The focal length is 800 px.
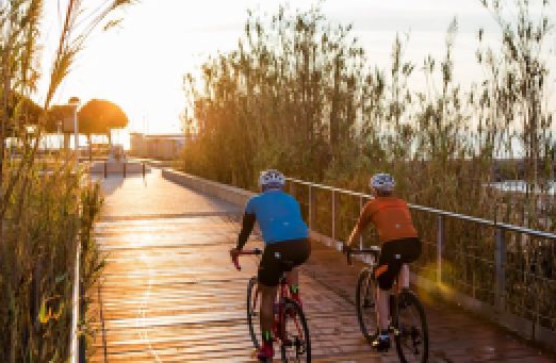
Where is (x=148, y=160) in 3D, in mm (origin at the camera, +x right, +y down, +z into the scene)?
(-8347, -1373, 51772)

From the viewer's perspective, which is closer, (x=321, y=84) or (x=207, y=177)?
(x=321, y=84)

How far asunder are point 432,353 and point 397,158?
14.8 ft

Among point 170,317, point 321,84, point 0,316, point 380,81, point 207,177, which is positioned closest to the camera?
point 0,316

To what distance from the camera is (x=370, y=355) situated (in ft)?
21.6

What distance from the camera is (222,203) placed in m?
19.7

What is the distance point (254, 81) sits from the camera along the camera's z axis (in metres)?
18.6

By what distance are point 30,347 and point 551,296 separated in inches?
192

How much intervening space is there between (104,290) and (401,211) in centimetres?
445

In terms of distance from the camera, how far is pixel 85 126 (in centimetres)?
5616

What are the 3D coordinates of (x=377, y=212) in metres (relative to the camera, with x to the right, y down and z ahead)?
(0.79, 0.25, 6.36)

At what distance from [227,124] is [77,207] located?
14791 millimetres

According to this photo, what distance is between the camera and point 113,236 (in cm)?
1411

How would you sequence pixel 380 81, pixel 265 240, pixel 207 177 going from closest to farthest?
pixel 265 240
pixel 380 81
pixel 207 177

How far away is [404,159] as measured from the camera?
10754 mm

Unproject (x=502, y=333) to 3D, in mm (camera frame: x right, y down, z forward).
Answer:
(2019, 1371, 7163)

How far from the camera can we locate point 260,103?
1825cm

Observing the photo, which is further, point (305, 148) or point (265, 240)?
point (305, 148)

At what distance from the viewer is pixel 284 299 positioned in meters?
6.00

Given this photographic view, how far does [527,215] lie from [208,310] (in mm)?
3357

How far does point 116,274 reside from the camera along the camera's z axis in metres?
10.4

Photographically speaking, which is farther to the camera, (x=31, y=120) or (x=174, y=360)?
(x=174, y=360)

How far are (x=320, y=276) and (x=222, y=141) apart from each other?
1316cm
